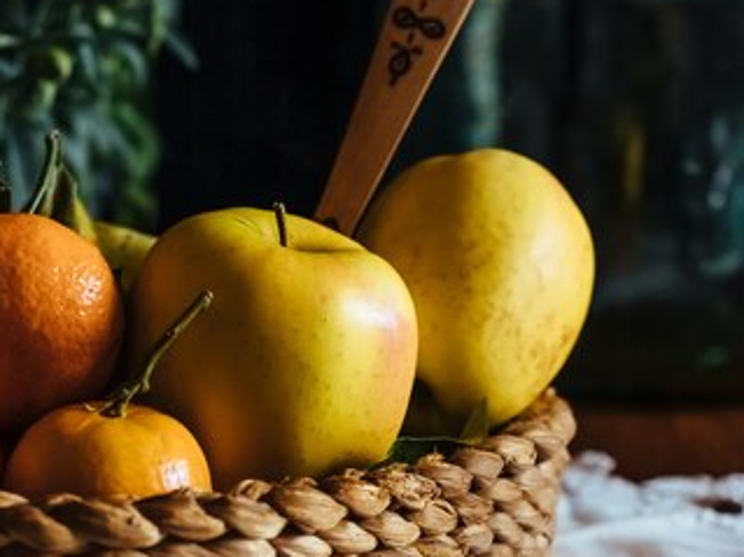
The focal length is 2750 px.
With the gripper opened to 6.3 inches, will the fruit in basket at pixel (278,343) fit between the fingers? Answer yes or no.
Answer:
yes
